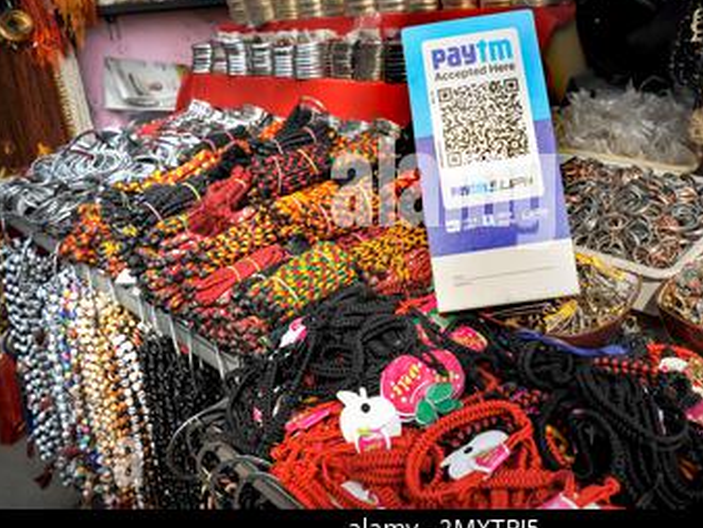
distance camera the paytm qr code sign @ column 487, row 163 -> Estimated at 73.3 centimeters.
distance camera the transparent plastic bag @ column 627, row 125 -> Estimated at 115.4 centimeters.
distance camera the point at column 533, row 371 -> Estimated at 69.6 centimeters.
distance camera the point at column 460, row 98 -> Estimated at 73.4 centimeters.
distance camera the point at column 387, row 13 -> Estimated at 145.2 centimeters.
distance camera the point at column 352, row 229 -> Estimated at 96.1 centimeters.
